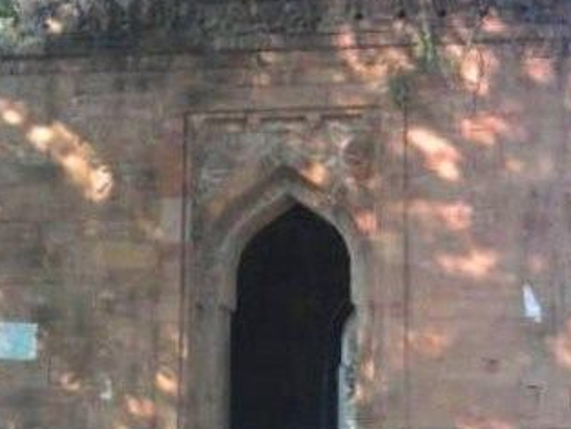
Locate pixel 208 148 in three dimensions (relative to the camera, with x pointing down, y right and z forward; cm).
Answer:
(-54, -63, 1176)

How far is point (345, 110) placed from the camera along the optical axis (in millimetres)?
11563

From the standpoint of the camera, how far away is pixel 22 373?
454 inches

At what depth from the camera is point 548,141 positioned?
11276 mm

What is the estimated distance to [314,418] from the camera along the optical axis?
693 inches

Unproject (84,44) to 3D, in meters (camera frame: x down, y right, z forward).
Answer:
(-1.43, -1.69, 12.00)

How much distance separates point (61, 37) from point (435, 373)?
4214 millimetres

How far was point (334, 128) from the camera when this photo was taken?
38.0 feet

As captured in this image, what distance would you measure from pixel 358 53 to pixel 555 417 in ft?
10.9

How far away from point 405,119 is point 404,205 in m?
0.71

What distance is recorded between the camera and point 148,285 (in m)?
11.6

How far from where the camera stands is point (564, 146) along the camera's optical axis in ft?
36.9

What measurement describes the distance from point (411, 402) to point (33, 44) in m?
4.38

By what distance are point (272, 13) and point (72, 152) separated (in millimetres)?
2030

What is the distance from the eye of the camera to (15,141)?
1196 centimetres

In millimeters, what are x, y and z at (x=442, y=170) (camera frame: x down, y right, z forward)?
(-351, 1259, 11360)

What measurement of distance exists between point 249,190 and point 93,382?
78.5 inches

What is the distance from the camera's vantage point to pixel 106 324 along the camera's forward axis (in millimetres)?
11526
